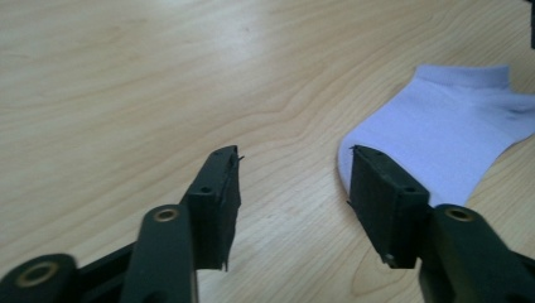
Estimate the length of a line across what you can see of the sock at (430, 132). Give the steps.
Real span ≈ 8.2 cm
Endpoints: (396, 96), (477, 181)
Span in the image = √((477 - 396)² + (181 - 96)²) = 117 px
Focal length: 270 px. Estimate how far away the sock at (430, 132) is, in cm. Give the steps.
Distance = focal length · real span / span in the image = 270 · 8.2 / 117 = 18.9 cm
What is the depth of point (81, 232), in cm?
14.9
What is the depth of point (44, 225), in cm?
15.0
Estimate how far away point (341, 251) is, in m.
0.152
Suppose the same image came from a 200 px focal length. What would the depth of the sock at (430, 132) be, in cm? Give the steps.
Distance = focal length · real span / span in the image = 200 · 8.2 / 117 = 14.0 cm
